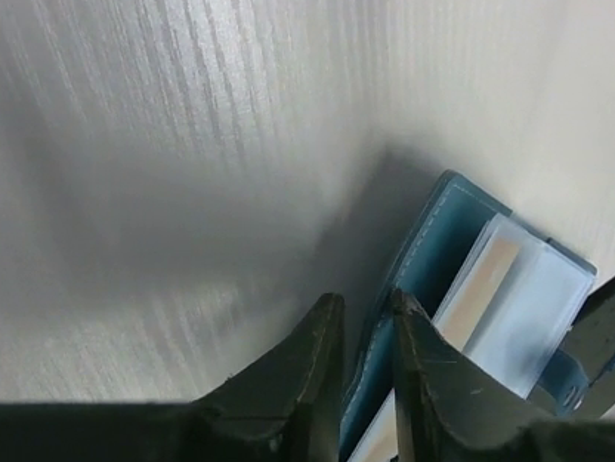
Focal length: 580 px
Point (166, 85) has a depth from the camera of 112 millimeters.
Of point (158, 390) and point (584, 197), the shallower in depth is point (158, 390).
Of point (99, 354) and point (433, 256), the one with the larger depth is point (433, 256).
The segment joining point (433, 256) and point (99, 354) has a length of 90 millimeters.
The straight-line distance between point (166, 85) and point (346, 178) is 54 millimeters.
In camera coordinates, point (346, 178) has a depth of 148 millimeters.
